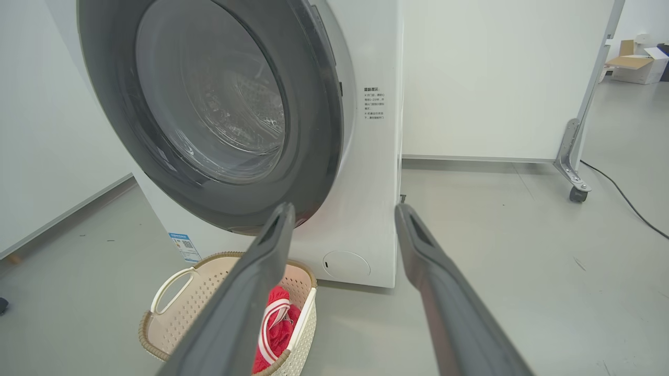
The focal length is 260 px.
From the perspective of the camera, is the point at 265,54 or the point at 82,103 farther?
the point at 82,103

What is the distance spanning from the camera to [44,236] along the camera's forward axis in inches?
34.73

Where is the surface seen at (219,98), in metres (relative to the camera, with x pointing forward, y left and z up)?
(0.440, 0.191, 0.152)

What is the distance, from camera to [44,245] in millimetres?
832

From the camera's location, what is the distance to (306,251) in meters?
0.532

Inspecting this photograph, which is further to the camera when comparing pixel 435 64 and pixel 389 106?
pixel 435 64

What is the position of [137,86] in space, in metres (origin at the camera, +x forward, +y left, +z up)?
(0.422, 0.324, 0.168)

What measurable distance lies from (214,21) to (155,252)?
689 millimetres

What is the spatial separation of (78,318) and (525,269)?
105.7 centimetres

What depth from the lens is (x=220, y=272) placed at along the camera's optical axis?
0.538m

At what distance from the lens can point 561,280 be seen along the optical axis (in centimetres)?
54.9

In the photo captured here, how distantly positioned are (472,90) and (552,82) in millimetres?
212

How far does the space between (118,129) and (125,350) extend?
44.5cm

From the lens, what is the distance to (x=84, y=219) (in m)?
0.950

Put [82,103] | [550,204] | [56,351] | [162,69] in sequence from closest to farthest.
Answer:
1. [162,69]
2. [56,351]
3. [550,204]
4. [82,103]

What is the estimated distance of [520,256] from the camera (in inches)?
24.27

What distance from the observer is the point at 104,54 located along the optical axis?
1.237ft

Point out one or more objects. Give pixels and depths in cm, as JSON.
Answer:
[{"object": "basket", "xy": [209, 282], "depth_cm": 52.8}, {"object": "washing machine door", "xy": [319, 130], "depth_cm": 30.7}, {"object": "clothes", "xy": [277, 324], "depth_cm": 45.1}]
